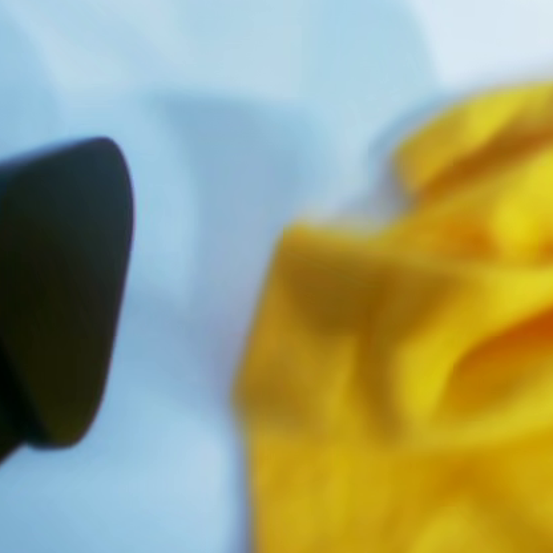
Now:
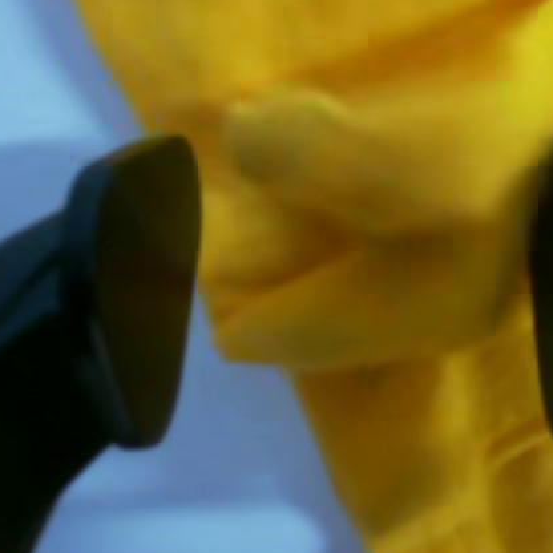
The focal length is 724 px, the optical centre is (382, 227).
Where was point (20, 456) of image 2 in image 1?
on the gripper
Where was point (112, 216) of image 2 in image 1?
on the gripper
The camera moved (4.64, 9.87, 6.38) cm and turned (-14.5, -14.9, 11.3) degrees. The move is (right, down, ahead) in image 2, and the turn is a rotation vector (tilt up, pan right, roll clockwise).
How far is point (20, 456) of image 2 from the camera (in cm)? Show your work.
Same point in image 1: it moves with the camera, so can't triangulate
Depth by eye ≈ 7.9 cm
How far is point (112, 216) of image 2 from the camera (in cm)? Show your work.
Same point in image 1: it moves with the camera, so can't triangulate
Depth by eye ≈ 8.9 cm
